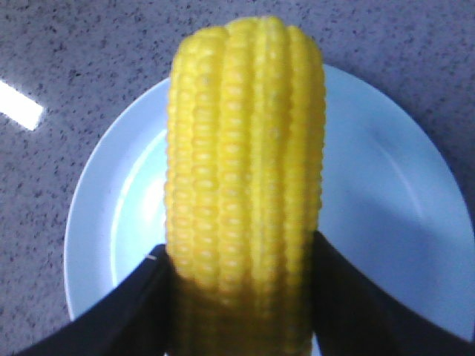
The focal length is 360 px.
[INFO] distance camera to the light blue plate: 167 mm.
